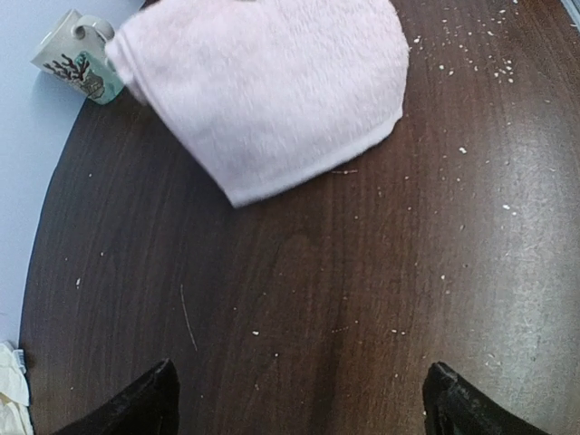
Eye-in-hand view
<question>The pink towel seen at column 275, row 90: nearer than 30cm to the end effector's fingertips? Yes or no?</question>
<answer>Yes</answer>
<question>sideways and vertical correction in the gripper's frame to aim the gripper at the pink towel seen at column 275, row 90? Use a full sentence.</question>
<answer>The alignment correction needed for the pink towel seen at column 275, row 90 in the tool frame is 1.7cm to the left and 9.1cm up.</answer>
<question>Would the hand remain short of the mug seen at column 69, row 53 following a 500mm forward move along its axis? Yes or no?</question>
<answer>No</answer>
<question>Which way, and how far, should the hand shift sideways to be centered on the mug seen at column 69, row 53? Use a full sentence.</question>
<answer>To line the gripper up with the mug seen at column 69, row 53, it needs to move 29.4cm to the left.</answer>
